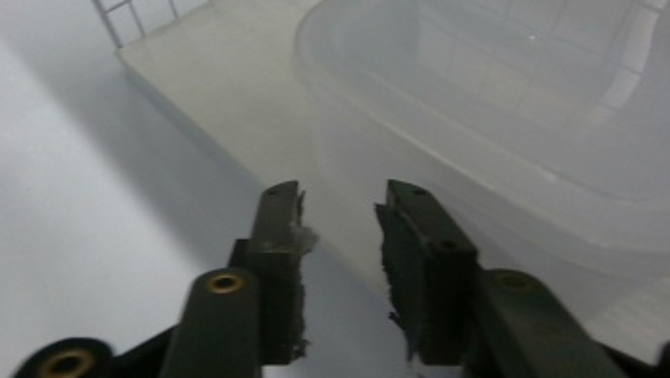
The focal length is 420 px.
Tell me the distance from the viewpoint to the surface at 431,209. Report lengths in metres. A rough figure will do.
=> 0.09 metres
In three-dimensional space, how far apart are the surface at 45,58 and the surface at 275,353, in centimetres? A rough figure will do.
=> 27 centimetres
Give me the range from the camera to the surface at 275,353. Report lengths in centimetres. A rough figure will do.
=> 8 centimetres
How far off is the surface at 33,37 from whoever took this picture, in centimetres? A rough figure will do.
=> 27 centimetres
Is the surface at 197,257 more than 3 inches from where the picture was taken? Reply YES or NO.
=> YES
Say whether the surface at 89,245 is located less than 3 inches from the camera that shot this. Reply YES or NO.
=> NO
